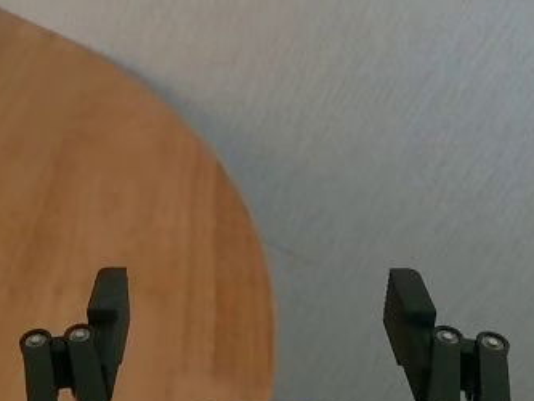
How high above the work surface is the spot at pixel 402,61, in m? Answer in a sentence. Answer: Its height is 0.104 m.
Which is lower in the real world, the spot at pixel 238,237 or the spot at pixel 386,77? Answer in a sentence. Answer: The spot at pixel 238,237 is lower.
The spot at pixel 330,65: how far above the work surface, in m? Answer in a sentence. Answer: Its height is 0.076 m.
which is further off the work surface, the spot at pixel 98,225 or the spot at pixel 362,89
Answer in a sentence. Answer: The spot at pixel 362,89 is higher.
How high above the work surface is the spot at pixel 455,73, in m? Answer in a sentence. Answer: Its height is 0.112 m.
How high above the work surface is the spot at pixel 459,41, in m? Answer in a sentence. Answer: It's 0.137 m up.
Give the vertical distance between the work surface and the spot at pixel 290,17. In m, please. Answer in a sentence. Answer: Its height is 0.101 m.
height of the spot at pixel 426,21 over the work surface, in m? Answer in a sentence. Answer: It's 0.142 m up.
